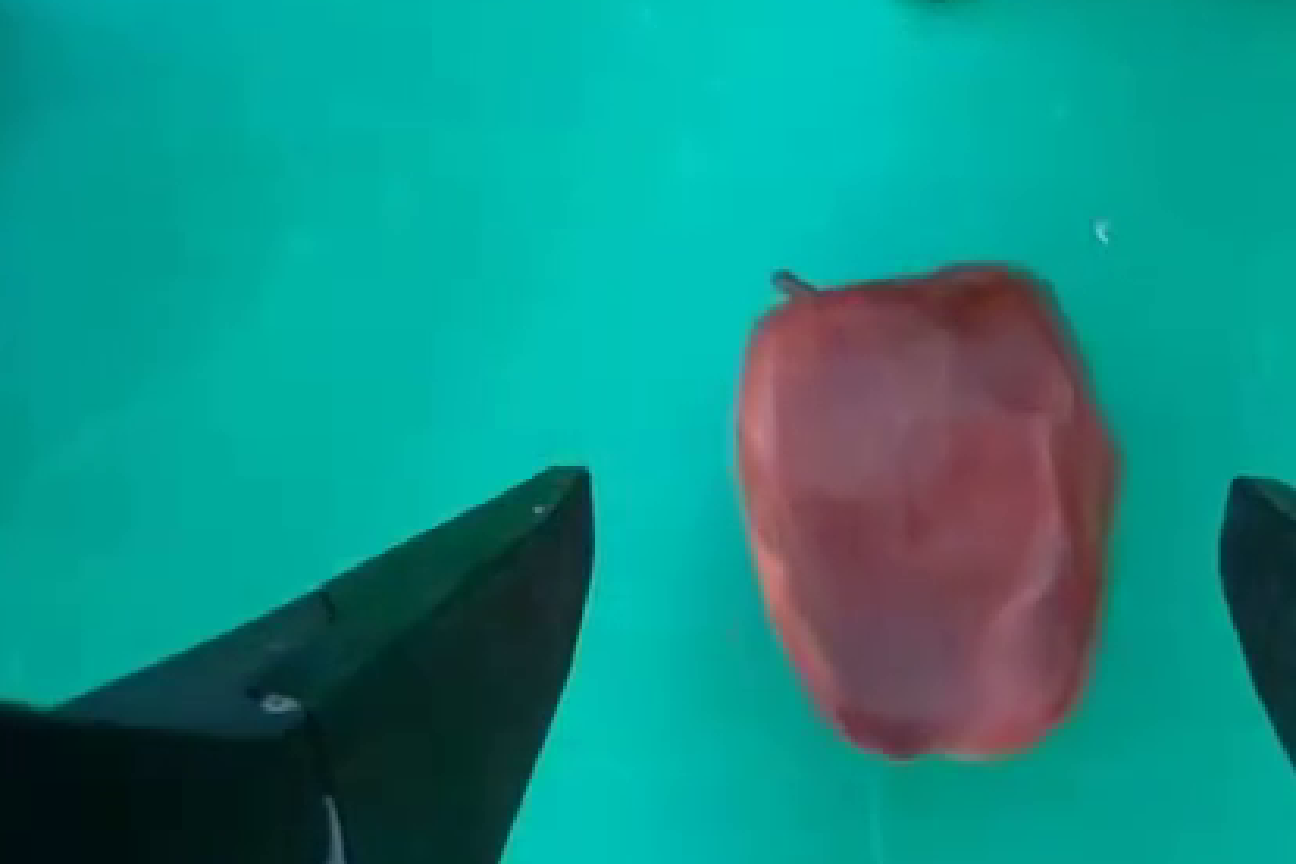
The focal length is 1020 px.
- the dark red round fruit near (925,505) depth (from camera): 15 cm.
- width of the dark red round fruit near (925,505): 6 cm.
